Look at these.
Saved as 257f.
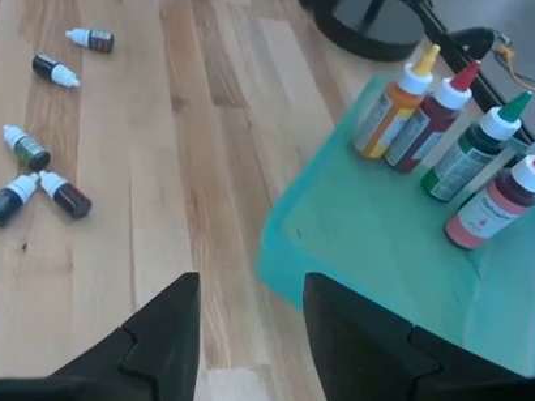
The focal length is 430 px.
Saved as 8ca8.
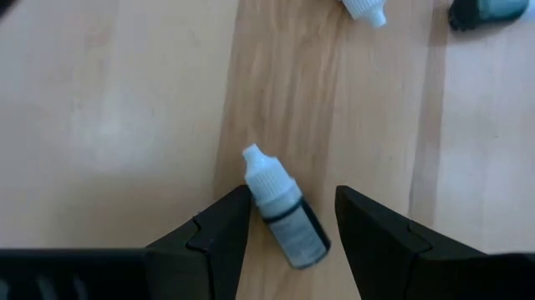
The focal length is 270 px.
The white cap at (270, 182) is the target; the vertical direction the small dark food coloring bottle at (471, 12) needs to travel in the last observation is down.
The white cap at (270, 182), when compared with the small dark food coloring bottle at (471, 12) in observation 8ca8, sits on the left.
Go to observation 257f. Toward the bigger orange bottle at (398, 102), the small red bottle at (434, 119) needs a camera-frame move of 3 centimeters to the left, 2 centimeters up and 0 centimeters forward.
